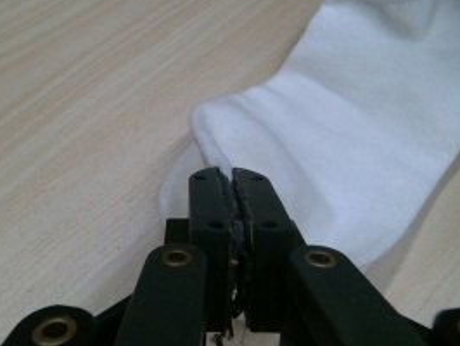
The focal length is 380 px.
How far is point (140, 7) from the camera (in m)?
0.204
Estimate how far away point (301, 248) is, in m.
0.074
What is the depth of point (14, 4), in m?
0.206
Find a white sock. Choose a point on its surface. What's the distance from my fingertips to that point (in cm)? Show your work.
Where the fingertips would meet: at (225, 206), depth ≈ 11.4 cm
White sock: at (410, 68), depth ≈ 16.5 cm
Forward = object depth − fingertip depth = 16.5 − 11.4 = 5.1 cm
Right of the fingertips ≈ 8.6 cm
Down from the fingertips ≈ -5.8 cm
Straight-line distance = √(forward² + right² + down²) = √(5.1² + 8.6² + (-5.8)²) = 11.6 cm
